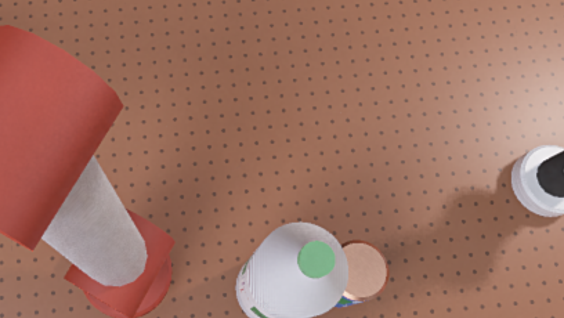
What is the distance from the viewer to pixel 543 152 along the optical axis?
99.6 centimetres

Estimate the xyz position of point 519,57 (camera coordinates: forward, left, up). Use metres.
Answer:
(1.066, -0.328, 0.145)

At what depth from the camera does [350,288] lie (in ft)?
2.713

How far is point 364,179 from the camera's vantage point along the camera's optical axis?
98.9cm

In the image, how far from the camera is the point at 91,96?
0.372m

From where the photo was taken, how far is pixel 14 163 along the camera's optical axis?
348mm

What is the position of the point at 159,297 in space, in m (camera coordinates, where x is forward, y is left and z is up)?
(0.879, 0.148, -0.166)

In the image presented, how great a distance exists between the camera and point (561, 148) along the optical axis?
3.285 feet

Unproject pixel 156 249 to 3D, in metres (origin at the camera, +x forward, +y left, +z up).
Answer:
(0.768, 0.132, -0.095)

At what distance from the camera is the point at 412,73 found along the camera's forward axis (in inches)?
40.84

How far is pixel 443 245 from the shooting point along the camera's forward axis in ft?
3.222

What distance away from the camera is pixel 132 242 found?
0.650m
